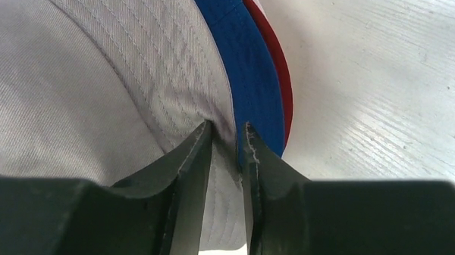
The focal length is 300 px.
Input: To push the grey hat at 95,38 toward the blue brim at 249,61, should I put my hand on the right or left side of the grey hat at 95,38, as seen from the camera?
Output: left
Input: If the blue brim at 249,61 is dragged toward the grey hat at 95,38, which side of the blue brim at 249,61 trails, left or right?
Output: right
